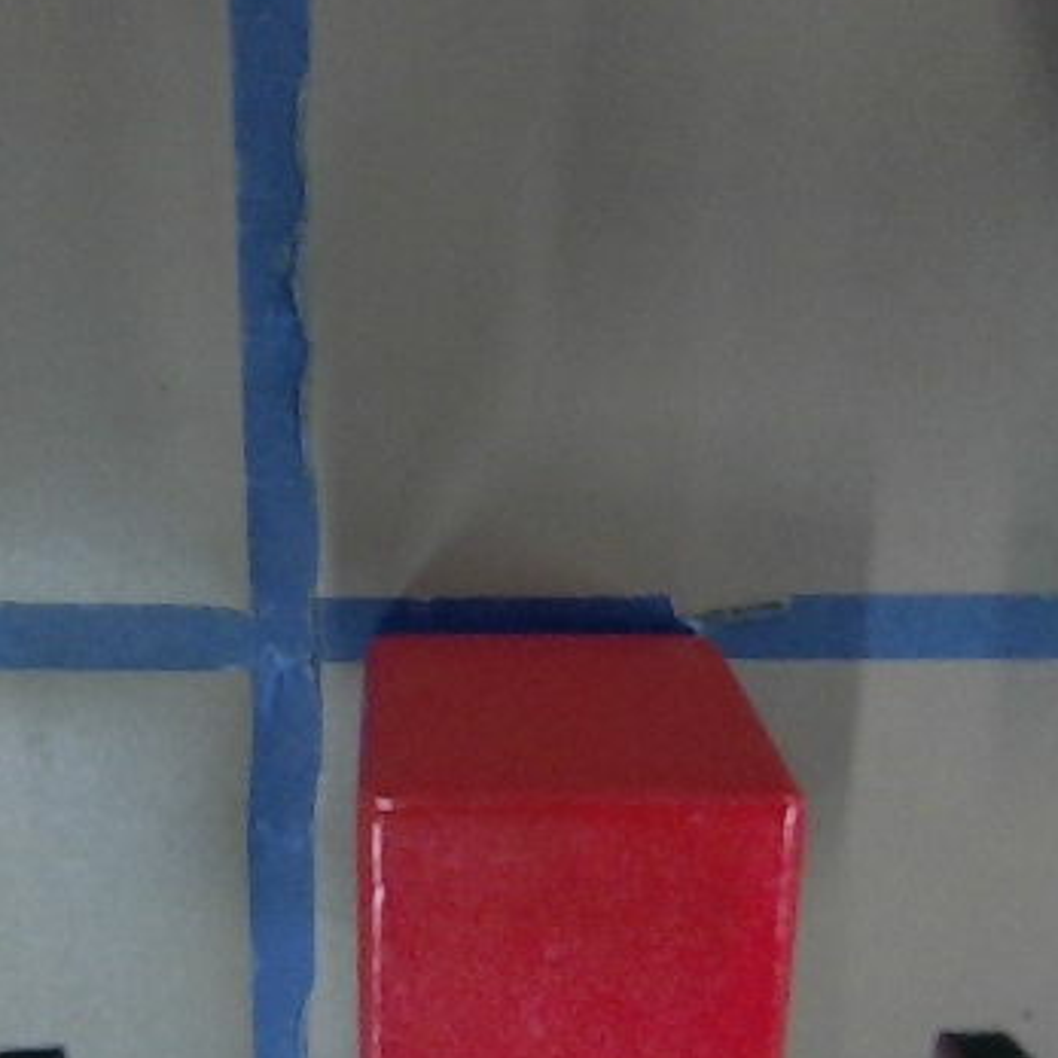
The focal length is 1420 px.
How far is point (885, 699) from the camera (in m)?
0.201
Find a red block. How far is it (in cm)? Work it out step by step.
Pixel: (580, 803)
Edge pixels: (361, 896), (797, 896)
Size in the image = 797 - 361 = 436 px
Real size ~ 4.8 cm
Distance from the camera = focal length * real size / size in the image = 1420 * 4.8 / 436 = 15.6 cm
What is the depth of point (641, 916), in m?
0.157
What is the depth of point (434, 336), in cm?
18.7
